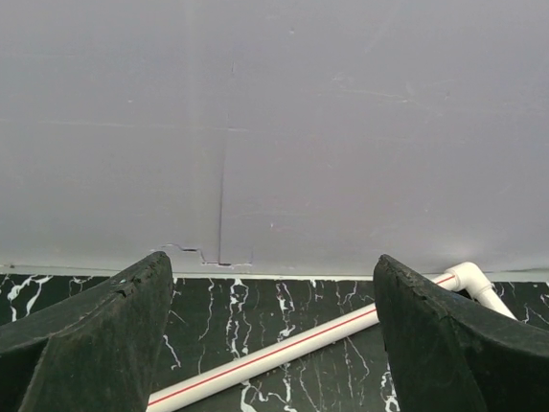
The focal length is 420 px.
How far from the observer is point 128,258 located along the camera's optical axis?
55.4cm

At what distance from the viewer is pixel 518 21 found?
34.3 centimetres

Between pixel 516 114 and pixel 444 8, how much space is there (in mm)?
152

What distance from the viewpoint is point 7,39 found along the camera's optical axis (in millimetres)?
332

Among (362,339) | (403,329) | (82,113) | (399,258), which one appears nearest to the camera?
(403,329)

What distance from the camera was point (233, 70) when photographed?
1.189 ft

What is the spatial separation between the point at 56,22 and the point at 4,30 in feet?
0.14

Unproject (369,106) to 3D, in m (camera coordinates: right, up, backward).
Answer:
(0.091, 0.095, -0.399)

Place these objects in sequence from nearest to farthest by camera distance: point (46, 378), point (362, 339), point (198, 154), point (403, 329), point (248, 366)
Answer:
point (46, 378), point (403, 329), point (198, 154), point (248, 366), point (362, 339)

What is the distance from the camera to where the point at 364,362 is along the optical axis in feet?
1.67

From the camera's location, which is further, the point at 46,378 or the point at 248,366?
the point at 248,366

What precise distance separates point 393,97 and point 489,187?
0.643 ft

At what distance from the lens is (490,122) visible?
422 mm

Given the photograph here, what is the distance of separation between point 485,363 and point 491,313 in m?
0.03

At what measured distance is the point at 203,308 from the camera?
0.54m

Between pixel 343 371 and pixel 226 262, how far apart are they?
0.21 metres

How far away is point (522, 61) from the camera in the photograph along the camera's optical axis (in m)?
0.37

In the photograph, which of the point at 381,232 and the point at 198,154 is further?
the point at 381,232

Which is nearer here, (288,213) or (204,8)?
(204,8)

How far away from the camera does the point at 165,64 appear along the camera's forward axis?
1.166ft

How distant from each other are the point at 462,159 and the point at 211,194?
0.28m

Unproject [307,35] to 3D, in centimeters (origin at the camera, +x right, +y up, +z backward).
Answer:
(2.7, 14.0, -34.3)

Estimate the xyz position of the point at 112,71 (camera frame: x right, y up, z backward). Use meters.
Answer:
(-0.139, 0.116, -0.358)
